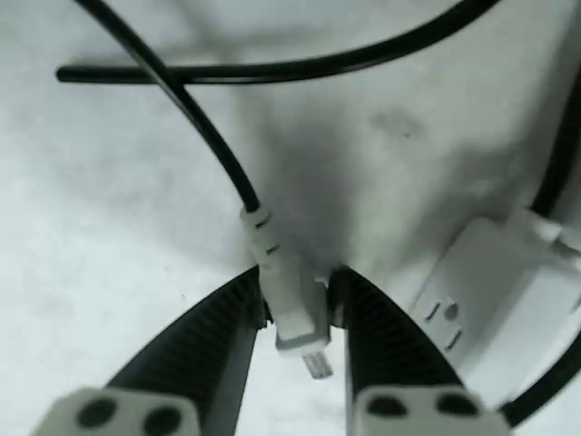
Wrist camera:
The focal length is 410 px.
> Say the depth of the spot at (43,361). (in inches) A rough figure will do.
5 in
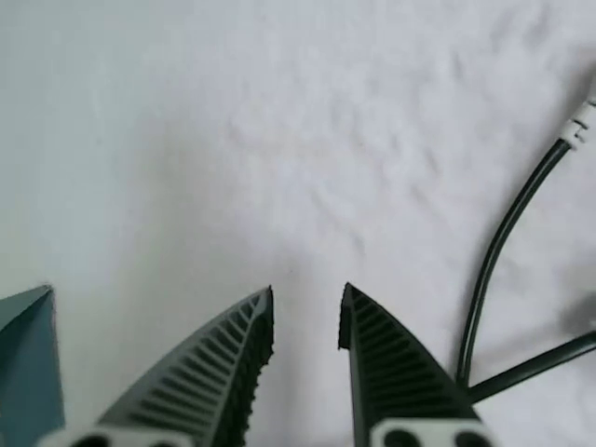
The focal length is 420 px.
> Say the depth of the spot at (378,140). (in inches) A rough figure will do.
7 in
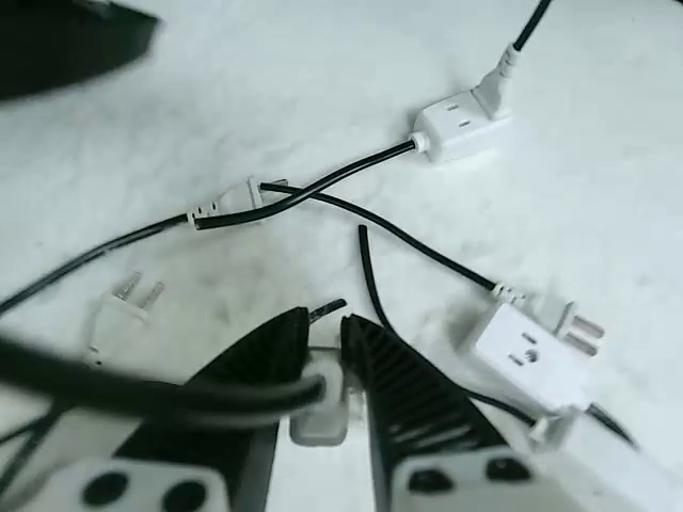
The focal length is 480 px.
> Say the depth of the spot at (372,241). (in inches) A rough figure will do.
10 in
